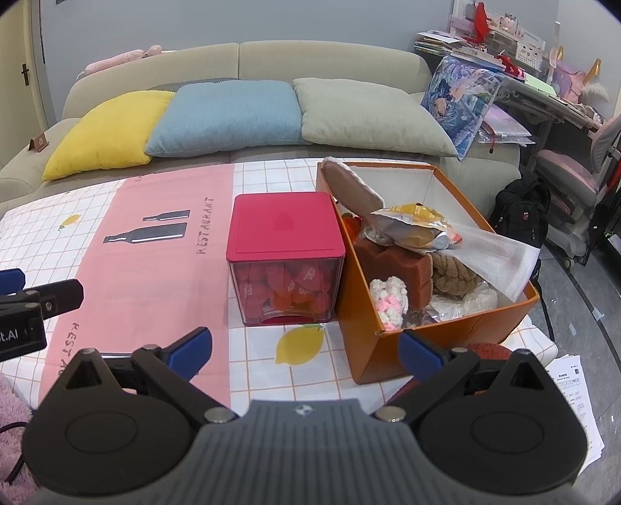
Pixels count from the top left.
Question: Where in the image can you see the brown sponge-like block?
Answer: 400,268

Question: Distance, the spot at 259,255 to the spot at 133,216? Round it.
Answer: roughly 39 cm

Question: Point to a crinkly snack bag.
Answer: 415,227

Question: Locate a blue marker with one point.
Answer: can't see any blue marker

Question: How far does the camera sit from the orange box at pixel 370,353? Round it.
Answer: roughly 25 cm

